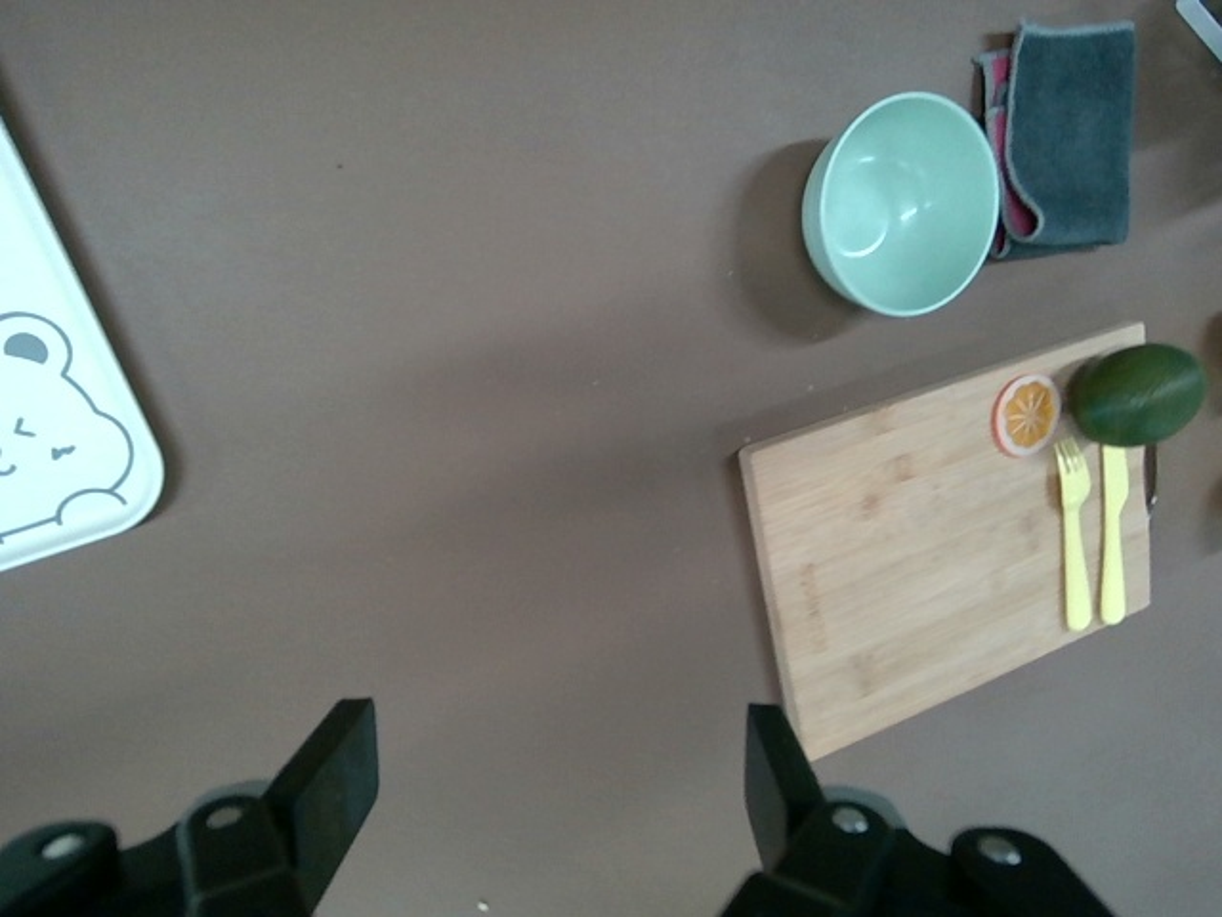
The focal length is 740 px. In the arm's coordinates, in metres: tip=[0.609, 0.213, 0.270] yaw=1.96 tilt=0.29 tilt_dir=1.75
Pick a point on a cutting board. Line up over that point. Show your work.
Cutting board: pixel (909, 539)
Going straight down, the gripper lands at: (455, 486)
Offset right in the picture ≈ 0.306 m
Offset up in the picture ≈ -0.057 m
Picture right, in the arm's axes = (cos(yaw), sin(yaw)) = (cos(1.96), sin(1.96)) = (-0.379, 0.925)
Picture up, in the arm's axes = (-sin(yaw), cos(yaw)) = (-0.925, -0.379)
Move = offset right × picture right + offset up × picture up = 0.306 × (-0.379, 0.925) + (-0.057) × (-0.925, -0.379) = (-0.063, 0.305) m
New position = tip + move = (0.609, 0.213) + (-0.063, 0.305) = (0.546, 0.518) m
Length of the move = √((-0.063)² + 0.305²) = 0.311 m
Lined up to begin with (within 0.02 m)? 0.311 ≥ 0.02, so no
